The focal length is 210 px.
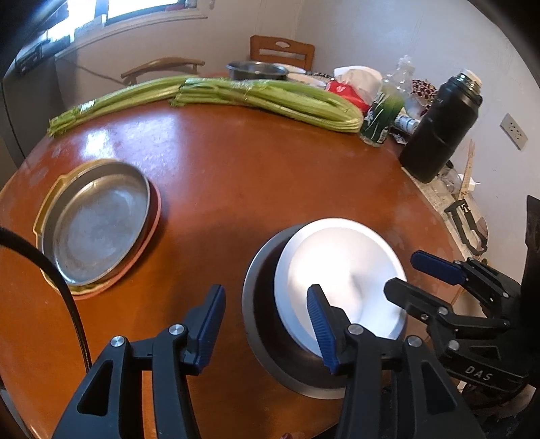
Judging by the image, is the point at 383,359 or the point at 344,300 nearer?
the point at 383,359

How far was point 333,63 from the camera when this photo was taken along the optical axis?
83.0cm

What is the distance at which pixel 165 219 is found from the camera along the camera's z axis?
204 millimetres

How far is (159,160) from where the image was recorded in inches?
9.88

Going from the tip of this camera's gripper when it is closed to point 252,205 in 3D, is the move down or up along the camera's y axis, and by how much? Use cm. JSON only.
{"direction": "up", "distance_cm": 6.9}

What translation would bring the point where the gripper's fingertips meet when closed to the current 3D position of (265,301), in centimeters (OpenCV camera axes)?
(-0.1, 1.0, 0.7)

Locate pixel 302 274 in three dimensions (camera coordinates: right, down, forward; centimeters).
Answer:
(2.7, 3.0, 16.0)

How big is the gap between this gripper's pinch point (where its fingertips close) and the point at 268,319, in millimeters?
21

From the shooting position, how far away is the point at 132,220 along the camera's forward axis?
165mm

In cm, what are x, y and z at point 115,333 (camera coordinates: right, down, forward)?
(-13.7, 8.7, 13.3)

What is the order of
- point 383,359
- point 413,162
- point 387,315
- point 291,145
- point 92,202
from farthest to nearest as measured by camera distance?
point 413,162 → point 291,145 → point 92,202 → point 387,315 → point 383,359

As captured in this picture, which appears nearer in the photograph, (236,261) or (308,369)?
(308,369)

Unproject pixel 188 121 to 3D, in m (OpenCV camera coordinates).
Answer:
(-0.144, -0.207, 0.316)

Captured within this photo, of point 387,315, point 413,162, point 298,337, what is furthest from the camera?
point 413,162

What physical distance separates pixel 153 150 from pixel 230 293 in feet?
0.796

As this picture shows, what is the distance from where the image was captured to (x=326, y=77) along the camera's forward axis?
539mm

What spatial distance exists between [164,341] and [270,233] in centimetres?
16.5

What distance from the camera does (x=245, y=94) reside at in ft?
1.126

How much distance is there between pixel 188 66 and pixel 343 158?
46.48 inches

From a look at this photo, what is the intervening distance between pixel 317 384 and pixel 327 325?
0.067 meters

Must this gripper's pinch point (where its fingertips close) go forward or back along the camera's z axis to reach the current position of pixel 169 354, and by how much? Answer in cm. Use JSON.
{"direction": "back", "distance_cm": 7.1}

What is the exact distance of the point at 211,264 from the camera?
189 millimetres

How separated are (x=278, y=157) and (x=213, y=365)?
0.910 feet

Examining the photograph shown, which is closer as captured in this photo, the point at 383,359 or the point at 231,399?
the point at 383,359

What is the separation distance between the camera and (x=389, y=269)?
150 mm

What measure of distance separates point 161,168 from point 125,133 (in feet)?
0.499

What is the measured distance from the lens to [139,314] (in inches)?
5.84
